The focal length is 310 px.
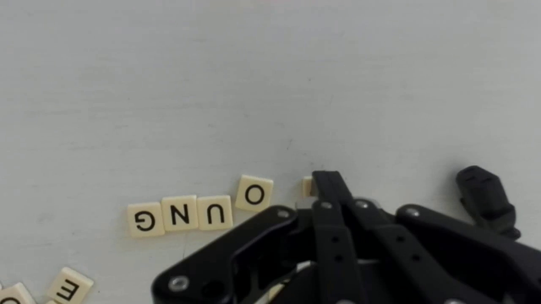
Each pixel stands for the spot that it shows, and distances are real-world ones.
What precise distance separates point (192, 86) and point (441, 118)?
0.138 m

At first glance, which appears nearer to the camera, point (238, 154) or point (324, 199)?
point (324, 199)

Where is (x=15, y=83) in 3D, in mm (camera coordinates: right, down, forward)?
(-129, -36, 156)

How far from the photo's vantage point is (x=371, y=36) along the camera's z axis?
16.4 cm

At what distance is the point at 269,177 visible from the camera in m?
0.174

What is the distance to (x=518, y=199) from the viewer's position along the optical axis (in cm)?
18.7

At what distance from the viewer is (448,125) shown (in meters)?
0.176

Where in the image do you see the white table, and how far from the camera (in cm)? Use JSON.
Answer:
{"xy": [168, 84], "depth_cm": 16.1}

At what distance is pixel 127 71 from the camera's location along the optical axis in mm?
158

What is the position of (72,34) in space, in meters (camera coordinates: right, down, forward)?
(-0.099, -0.059, 0.153)

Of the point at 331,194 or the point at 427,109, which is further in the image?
the point at 427,109

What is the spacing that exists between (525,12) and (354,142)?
11.4 cm

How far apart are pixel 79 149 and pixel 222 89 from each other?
0.268ft

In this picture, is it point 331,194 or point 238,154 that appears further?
point 238,154

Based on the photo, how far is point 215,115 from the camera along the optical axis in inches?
6.52

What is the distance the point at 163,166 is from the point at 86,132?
0.141ft

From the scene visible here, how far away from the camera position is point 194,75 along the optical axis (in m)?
0.161

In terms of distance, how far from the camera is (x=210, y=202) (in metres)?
0.172
